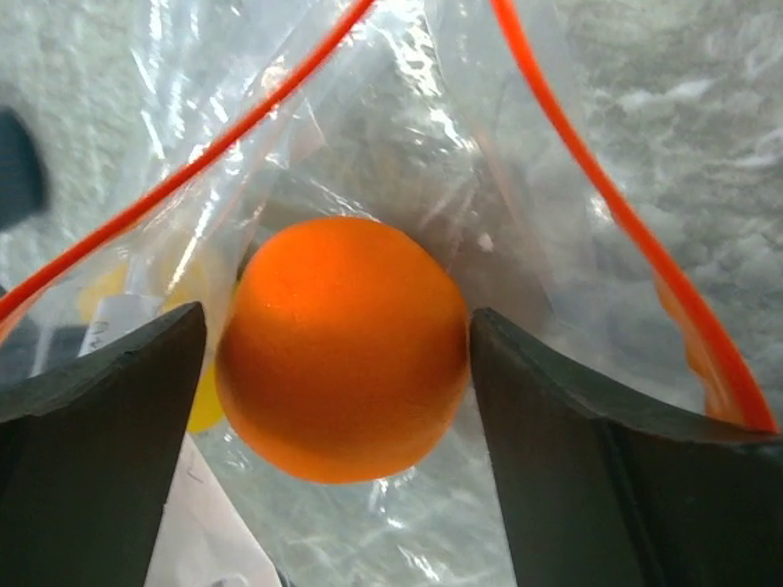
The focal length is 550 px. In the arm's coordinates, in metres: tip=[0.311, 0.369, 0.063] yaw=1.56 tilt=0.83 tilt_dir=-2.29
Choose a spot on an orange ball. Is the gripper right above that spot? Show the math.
Orange ball: pixel (344, 360)
Spot straight below the gripper: (333, 318)
Gap right in the picture ~ 0.015 m
Gap up in the picture ~ -0.001 m
Picture right, in the arm's axes = (cos(yaw), sin(yaw)) = (cos(1.56), sin(1.56)) = (0.011, 1.000)
Picture up, in the arm's axes = (-sin(yaw), cos(yaw)) = (-1.000, 0.011)
Move = gap right * picture right + gap up * picture up = 0.015 * (0.011, 1.000) + (-0.001) * (-1.000, 0.011) = (0.001, 0.015) m
Target = tip + move = (0.311, 0.369) + (0.001, 0.015) = (0.312, 0.384) m
Distance to move = sqrt(0.001**2 + 0.015**2) = 0.015 m
Lined up (within 0.02 m)? 0.015 < 0.02, so yes
